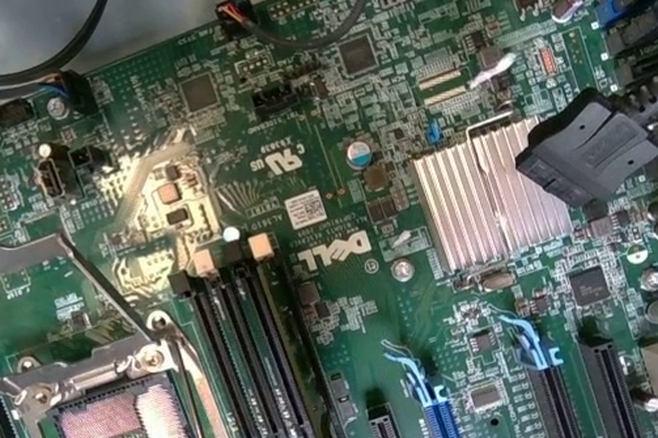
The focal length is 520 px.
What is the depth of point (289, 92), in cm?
17.8
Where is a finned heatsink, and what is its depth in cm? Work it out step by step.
Location: (488, 212)
Endpoints: (471, 137), (511, 256)
Span in pixels = √((511 − 471)² + (256 − 137)²) = 126 px
Actual span ≈ 4.3 cm
Distance = focal length × actual span / span in pixels = 520 × 4.3 / 126 = 17.7 cm
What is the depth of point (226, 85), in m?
0.19
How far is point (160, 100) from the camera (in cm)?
19.0
